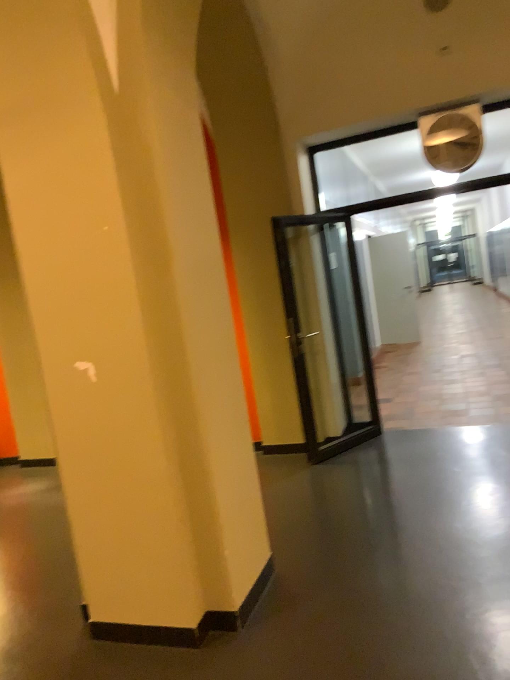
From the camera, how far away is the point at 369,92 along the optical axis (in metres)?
4.51

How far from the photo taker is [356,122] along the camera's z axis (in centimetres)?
458

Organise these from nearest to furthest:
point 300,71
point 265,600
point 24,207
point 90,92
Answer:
point 90,92 → point 24,207 → point 265,600 → point 300,71

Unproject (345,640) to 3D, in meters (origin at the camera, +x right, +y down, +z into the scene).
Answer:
(0.37, 1.25, 2.30)

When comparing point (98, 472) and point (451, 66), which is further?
point (451, 66)

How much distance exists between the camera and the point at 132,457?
7.95 feet

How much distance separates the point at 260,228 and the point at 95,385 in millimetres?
2724

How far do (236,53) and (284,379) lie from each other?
268cm

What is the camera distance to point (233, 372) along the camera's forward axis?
281cm

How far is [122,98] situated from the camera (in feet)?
7.65

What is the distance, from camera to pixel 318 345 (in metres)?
4.78

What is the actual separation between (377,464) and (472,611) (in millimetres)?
1954

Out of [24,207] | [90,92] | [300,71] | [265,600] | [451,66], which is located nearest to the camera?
[90,92]

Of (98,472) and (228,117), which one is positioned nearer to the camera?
(98,472)

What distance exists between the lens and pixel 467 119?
437 centimetres

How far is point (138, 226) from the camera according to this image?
2367 mm

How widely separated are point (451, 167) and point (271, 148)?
147 centimetres

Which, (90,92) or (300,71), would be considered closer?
(90,92)

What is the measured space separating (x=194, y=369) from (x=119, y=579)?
1.01 m

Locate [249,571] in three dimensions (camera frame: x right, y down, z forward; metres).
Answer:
(-0.02, 1.15, 2.72)

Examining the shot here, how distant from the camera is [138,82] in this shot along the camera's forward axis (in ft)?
7.68

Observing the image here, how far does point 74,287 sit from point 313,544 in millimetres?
1934

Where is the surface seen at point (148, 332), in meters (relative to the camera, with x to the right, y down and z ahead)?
(-0.44, 0.00, 2.39)
